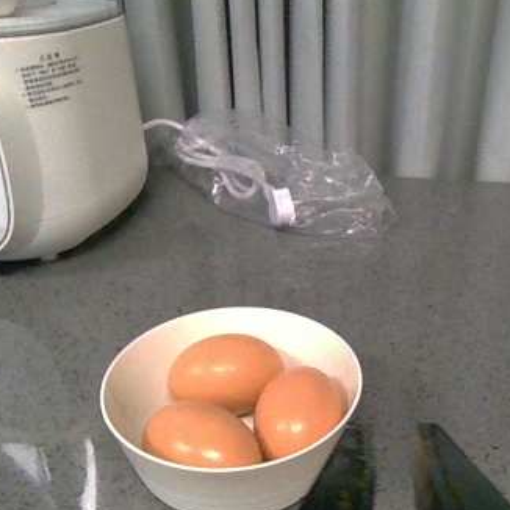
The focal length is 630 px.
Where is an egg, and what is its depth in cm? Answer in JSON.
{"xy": [196, 434], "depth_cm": 26.2}
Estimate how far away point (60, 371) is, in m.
0.366
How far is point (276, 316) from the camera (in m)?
0.336
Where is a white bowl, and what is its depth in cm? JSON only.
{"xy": [252, 492], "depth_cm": 25.2}
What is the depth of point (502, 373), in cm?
37.3
